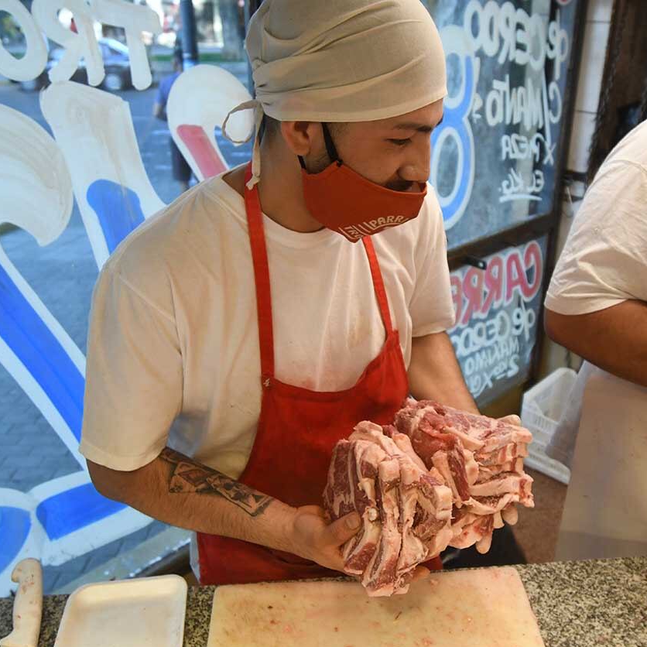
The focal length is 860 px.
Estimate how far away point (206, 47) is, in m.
1.699
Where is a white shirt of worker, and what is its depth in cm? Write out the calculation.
Pixel: (213, 325)
Edge pixels: (86, 391), (445, 242)
Size in pixels = √((445 − 86)² + (391 − 242)²) = 389 px
Physical size ≈ 51.2 cm
Depth = focal length × physical size ÷ size in pixels = 860 × 51.2 ÷ 389 = 113.2 cm
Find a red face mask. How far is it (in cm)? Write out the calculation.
Pixel: (354, 200)
Edge pixels: (302, 179), (411, 219)
Size in pixels = √((411 − 302)² + (219 − 179)²) = 116 px
Physical size ≈ 14.8 cm
Depth = focal length × physical size ÷ size in pixels = 860 × 14.8 ÷ 116 = 109.7 cm
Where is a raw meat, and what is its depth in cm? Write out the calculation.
Pixel: (424, 487)
Edge pixels: (344, 547), (528, 433)
Size in pixels = √((528 − 344)² + (547 − 433)²) = 216 px
Physical size ≈ 27.1 cm
Depth = focal length × physical size ÷ size in pixels = 860 × 27.1 ÷ 216 = 107.9 cm
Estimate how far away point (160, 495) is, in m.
1.132
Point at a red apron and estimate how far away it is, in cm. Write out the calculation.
Pixel: (299, 428)
Edge pixels: (263, 580), (364, 238)
Size in pixels = √((364 − 263)² + (580 − 238)²) = 357 px
Physical size ≈ 50.3 cm
Depth = focal length × physical size ÷ size in pixels = 860 × 50.3 ÷ 357 = 121.2 cm
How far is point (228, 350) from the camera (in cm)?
114.2
